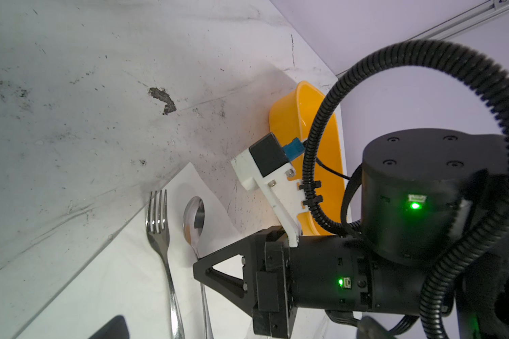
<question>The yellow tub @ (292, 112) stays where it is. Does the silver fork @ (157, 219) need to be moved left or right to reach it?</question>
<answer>Right.</answer>
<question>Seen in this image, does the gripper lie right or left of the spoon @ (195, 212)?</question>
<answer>Right.</answer>
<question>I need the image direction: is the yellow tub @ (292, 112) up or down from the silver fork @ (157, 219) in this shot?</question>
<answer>Up.</answer>
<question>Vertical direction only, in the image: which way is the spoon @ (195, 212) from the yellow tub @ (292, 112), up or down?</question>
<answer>Down.</answer>
